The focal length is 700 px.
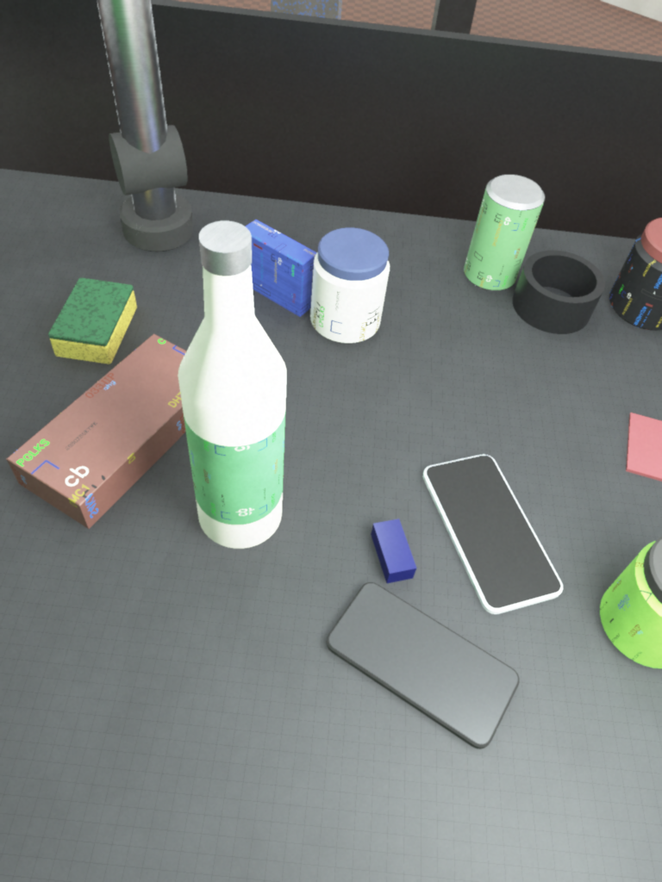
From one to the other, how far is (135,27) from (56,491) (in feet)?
1.501

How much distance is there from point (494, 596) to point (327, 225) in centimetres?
54.6

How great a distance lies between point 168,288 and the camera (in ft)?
2.694

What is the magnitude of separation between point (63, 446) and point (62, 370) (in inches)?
5.49

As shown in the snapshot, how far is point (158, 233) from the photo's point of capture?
836 millimetres

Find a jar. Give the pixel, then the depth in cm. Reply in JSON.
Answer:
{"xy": [349, 284], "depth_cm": 71.7}

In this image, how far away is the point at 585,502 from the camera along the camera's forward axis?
26.64 inches

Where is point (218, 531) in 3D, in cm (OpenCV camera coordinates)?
(-9.7, 7.8, 60.1)

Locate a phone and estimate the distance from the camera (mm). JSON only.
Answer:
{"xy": [491, 534], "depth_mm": 637}

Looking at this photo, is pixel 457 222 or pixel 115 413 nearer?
pixel 115 413

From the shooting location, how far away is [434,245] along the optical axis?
0.910m

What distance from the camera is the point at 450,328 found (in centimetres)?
81.4

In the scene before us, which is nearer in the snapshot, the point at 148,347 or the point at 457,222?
the point at 148,347

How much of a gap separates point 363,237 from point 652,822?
0.580 m

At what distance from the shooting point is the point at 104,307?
747 mm

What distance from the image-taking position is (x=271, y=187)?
118.0cm

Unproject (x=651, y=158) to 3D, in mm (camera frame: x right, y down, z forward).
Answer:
(499, -441, 1087)

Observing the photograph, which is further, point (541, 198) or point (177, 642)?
point (541, 198)

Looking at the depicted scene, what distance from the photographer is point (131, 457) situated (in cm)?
62.5
